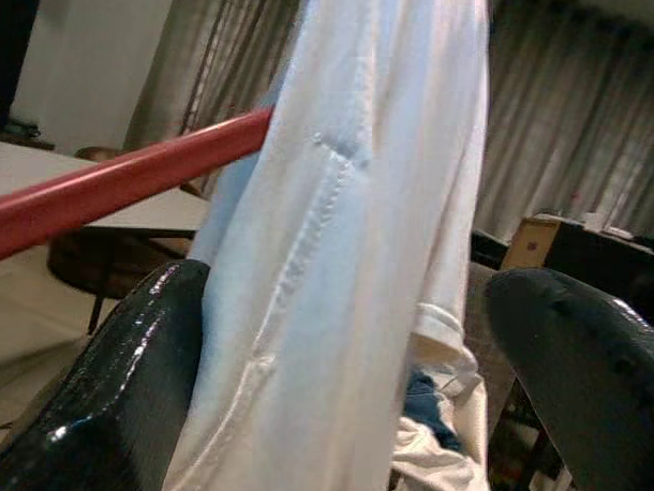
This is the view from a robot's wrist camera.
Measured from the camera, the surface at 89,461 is 5.4 cm away.
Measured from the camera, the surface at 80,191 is 6.7 cm away.
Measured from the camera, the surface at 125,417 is 5.8 cm away.
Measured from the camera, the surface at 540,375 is 8.4 cm away.
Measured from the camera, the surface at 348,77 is 9.7 cm away.
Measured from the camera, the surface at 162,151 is 7.7 cm away.
